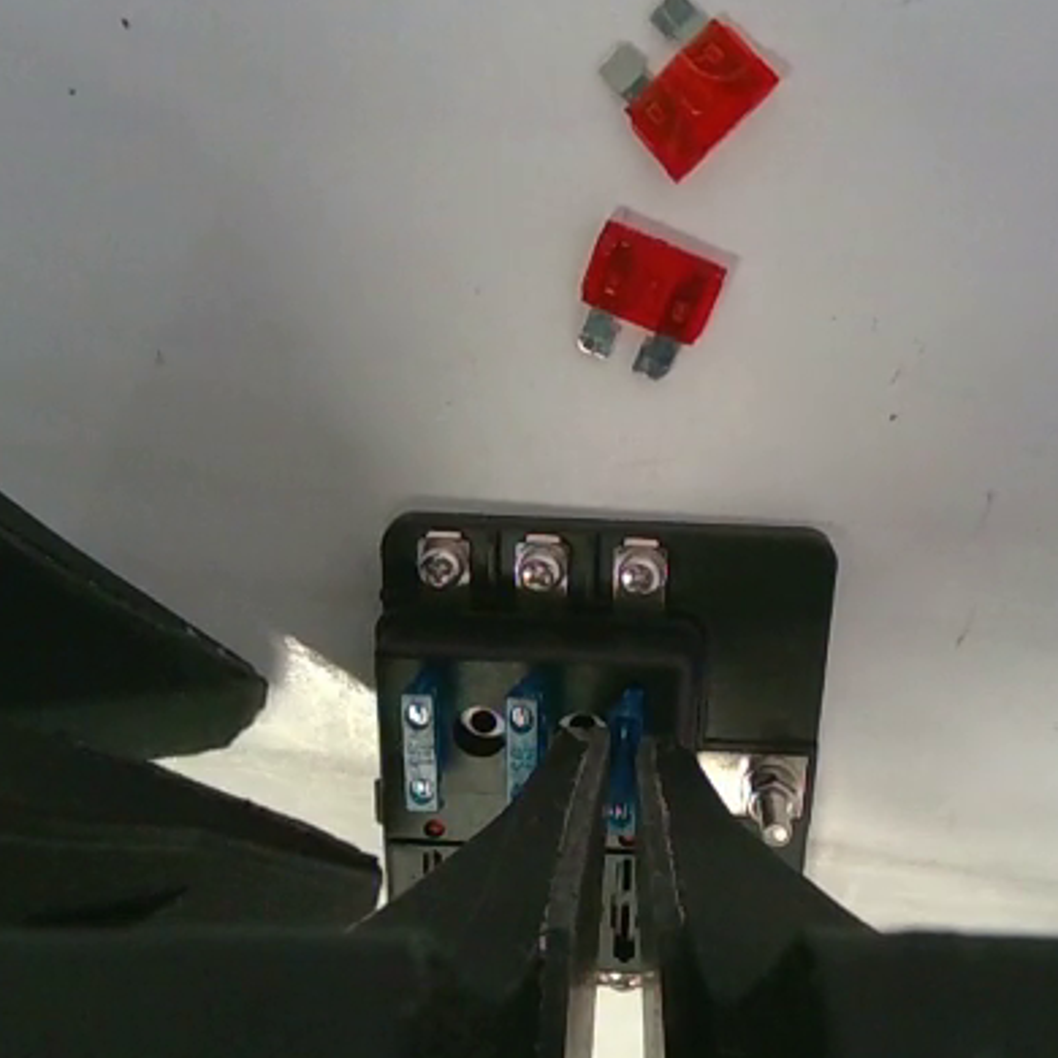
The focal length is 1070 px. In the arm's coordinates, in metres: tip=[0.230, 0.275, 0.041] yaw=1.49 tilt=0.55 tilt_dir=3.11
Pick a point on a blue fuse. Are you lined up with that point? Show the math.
Blue fuse: pixel (628, 712)
Where the gripper would land: (601, 742)
Gap right in the image ~ 0.005 m
Gap up in the image ~ 0.003 m
Image right, in the arm's axes = (cos(yaw), sin(yaw)) = (cos(1.49), sin(1.49)) = (0.081, 0.997)
Image up, in the arm's axes = (-sin(yaw), cos(yaw)) = (-0.997, 0.081)
Move = gap right * image right + gap up * image up = 0.005 * (0.081, 0.997) + 0.003 * (-0.997, 0.081) = (-0.003, 0.005) m
New position = tip + move = (0.230, 0.275) + (-0.003, 0.005) = (0.227, 0.280) m
Length of the move = sqrt((-0.003)**2 + 0.005**2) = 0.006 m
Lined up (within 0.02 m)? 0.006 < 0.02, so yes
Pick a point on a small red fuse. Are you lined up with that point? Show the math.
Small red fuse: pixel (714, 82)
Where the gripper would land: (601, 742)
Gap right in the image ~ 0.016 m
Gap up in the image ~ 0.088 m
Image right, in the arm's axes = (cos(yaw), sin(yaw)) = (cos(1.49), sin(1.49)) = (0.081, 0.997)
Image up, in the arm's axes = (-sin(yaw), cos(yaw)) = (-0.997, 0.081)
Move = gap right * image right + gap up * image up = 0.016 * (0.081, 0.997) + 0.088 * (-0.997, 0.081) = (-0.086, 0.023) m
New position = tip + move = (0.230, 0.275) + (-0.086, 0.023) = (0.144, 0.298) m
Length of the move = sqrt((-0.086)**2 + 0.023**2) = 0.089 m
Lined up (within 0.02 m)? 0.089 >= 0.02, so no
